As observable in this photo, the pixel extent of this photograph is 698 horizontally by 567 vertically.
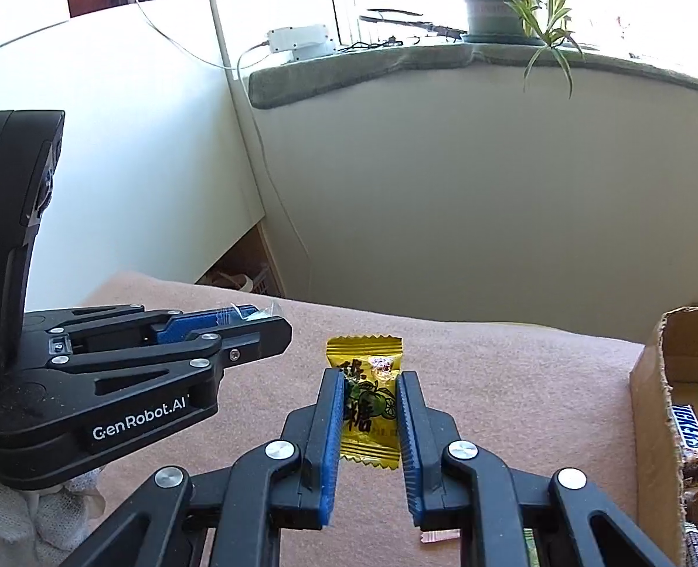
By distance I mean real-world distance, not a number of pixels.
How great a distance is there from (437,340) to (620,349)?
0.465ft

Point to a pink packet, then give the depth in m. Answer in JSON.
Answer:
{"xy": [439, 536], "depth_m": 0.145}

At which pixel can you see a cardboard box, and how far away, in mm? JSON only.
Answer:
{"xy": [650, 387], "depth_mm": 137}

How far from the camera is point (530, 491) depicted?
0.066 meters

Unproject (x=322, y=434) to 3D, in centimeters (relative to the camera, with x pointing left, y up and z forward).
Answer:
(0.7, -3.9, 8.7)

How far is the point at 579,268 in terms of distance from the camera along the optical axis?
575 mm

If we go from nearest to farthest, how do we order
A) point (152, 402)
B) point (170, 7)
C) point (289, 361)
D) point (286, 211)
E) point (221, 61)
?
point (152, 402) → point (289, 361) → point (170, 7) → point (221, 61) → point (286, 211)

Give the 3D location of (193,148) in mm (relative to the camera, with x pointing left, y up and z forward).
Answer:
(289, 248, 590)

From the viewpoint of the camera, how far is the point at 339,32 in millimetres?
1087

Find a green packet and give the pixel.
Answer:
(533, 564)

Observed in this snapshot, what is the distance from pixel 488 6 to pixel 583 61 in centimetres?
16.8

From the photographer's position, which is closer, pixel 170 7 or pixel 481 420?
pixel 481 420

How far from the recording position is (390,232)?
693 millimetres

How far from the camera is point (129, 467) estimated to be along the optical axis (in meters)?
0.203

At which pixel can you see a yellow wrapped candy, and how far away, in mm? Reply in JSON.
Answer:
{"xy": [367, 394], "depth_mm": 122}

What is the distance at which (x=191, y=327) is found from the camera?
0.528ft

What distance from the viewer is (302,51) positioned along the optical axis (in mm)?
616

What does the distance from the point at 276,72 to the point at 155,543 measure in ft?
2.292

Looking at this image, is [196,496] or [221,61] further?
[221,61]

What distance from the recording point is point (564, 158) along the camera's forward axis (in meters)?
0.477

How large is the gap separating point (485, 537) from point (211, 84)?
0.751 metres
